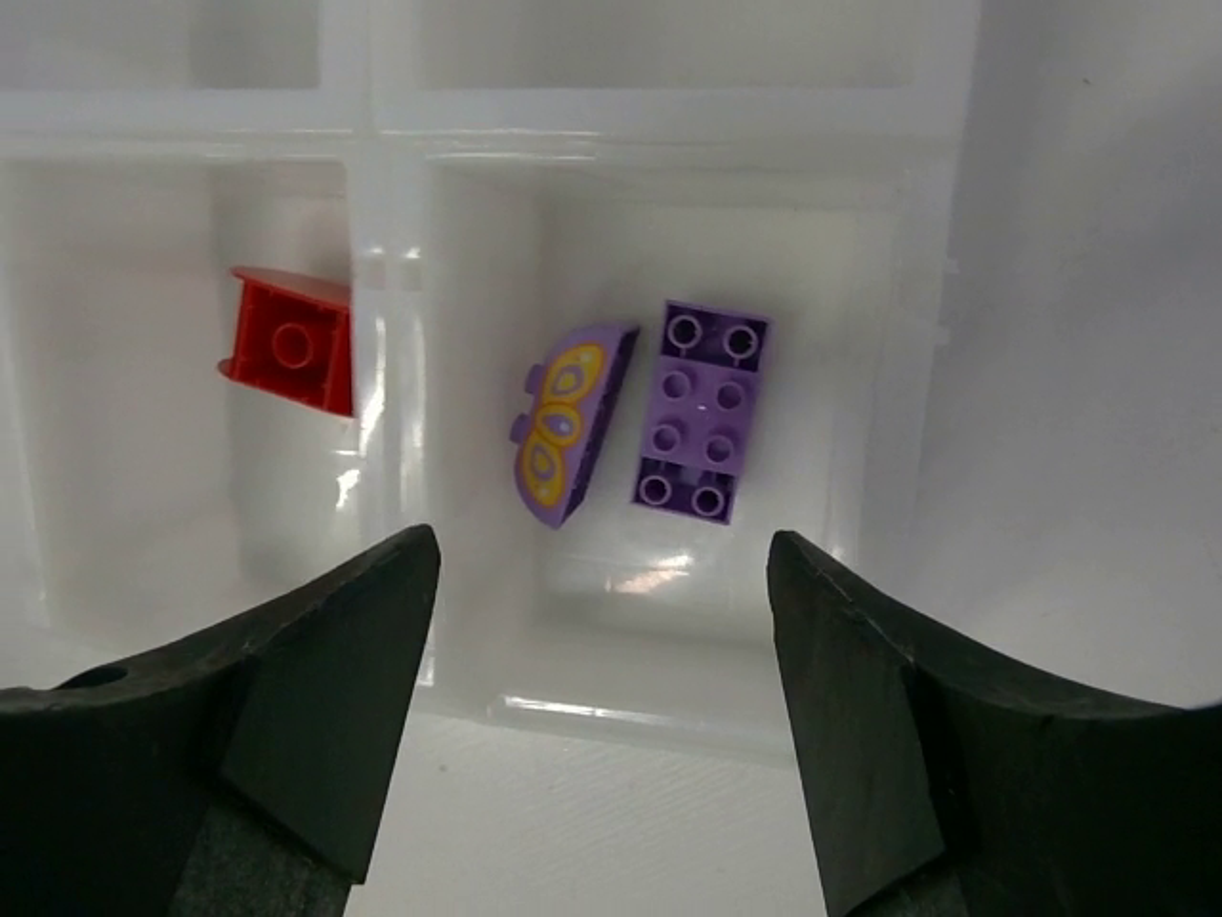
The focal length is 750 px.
If the camera were level and pointing due south, would the red lego at x=291, y=341 be toward the west or east?
=> east
A guess about which side of the purple studded brick at x=699, y=413 the red lego at x=291, y=341 is on turned out correct. Which side was guessed, right or left?
=> left
